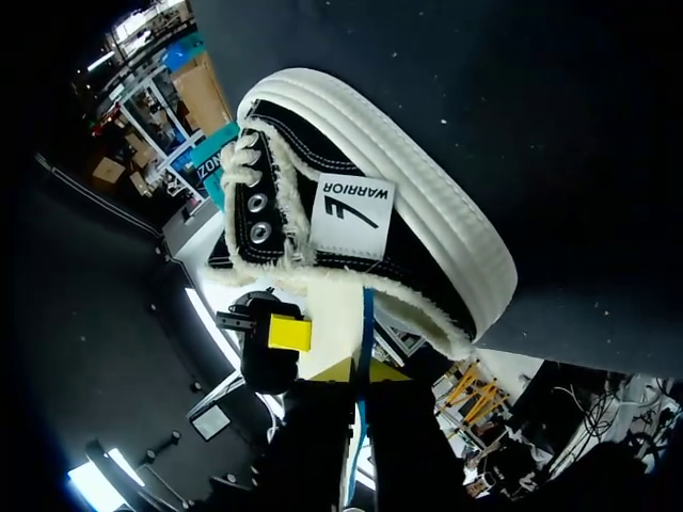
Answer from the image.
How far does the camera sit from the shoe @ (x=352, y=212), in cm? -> 9.4 cm.
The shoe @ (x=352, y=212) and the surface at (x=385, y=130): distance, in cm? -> 4.8 cm.
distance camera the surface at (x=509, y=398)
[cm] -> 201.8 cm.
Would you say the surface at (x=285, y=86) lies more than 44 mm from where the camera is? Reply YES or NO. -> YES.
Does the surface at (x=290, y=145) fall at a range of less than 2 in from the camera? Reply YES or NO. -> NO.
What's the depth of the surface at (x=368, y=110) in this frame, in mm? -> 95 mm.
